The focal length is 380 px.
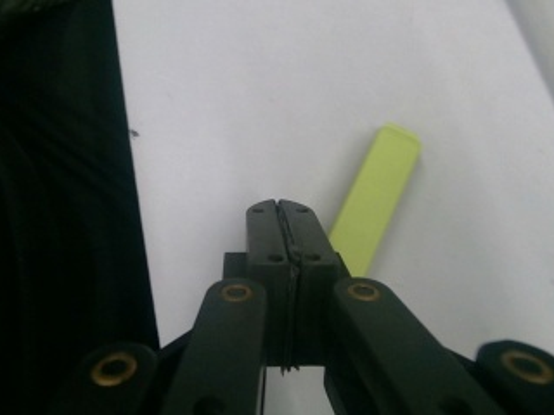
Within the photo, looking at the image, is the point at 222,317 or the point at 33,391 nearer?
the point at 222,317

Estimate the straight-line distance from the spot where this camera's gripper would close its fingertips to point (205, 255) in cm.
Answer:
2.3

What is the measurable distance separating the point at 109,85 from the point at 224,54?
0.14 m

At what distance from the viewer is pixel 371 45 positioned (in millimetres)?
134

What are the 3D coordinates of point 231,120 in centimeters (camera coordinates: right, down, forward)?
(-1.6, -3.0, 12.7)

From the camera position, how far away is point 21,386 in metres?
0.14

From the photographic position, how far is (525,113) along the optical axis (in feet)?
0.42

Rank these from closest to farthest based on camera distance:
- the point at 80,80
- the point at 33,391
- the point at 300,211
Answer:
the point at 300,211, the point at 33,391, the point at 80,80

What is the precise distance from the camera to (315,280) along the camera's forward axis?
0.08 meters

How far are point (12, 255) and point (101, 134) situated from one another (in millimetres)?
100

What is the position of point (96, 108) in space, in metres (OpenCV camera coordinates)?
(-0.118, -0.065, 0.235)

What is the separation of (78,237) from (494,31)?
21.0cm

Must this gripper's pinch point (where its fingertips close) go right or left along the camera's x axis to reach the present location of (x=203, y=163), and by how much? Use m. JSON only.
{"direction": "left", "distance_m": 0.023}

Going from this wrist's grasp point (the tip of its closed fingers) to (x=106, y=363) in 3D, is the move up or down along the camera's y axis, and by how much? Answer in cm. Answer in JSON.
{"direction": "down", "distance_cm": 1.7}

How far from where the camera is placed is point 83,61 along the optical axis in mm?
242

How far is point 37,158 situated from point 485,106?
22.6 centimetres

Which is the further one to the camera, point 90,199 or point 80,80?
point 80,80

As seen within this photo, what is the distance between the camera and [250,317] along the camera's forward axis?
63mm

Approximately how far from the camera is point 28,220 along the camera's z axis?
0.17m

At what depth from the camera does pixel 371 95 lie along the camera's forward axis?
5.08 inches

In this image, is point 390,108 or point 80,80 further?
point 80,80

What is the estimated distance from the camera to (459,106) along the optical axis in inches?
5.04

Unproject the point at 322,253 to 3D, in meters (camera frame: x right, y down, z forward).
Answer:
(0.009, 0.010, 0.079)

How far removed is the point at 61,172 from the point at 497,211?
0.22m

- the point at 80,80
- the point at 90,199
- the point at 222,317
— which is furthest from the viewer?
the point at 80,80

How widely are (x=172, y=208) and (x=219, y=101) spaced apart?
0.04 m

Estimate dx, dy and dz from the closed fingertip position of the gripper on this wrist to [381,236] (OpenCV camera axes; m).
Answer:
(0.033, 0.002, 0.005)
